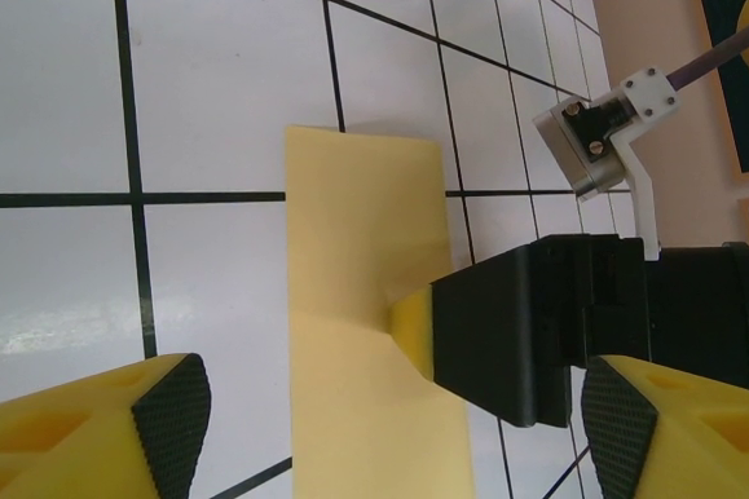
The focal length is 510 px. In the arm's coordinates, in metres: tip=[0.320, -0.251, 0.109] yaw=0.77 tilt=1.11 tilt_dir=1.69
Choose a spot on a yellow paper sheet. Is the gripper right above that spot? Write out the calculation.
Yellow paper sheet: pixel (380, 433)
Where the gripper would land: (138, 372)
Gap right in the image ≈ 0.112 m
Gap up in the image ≈ -0.027 m
Image right, in the arm's axes = (cos(yaw), sin(yaw)) = (cos(0.77), sin(0.77)) = (0.718, 0.696)
Image up, in the arm's axes = (-sin(yaw), cos(yaw)) = (-0.696, 0.718)
Move = gap right * image right + gap up * image up = 0.112 * (0.718, 0.696) + (-0.027) * (-0.696, 0.718) = (0.099, 0.059) m
Goal = tip + move = (0.320, -0.251) + (0.099, 0.059) = (0.419, -0.192) m
Distance to move = sqrt(0.099^2 + 0.059^2) = 0.115 m
Lined up (within 0.02 m)? 0.115 >= 0.02, so no
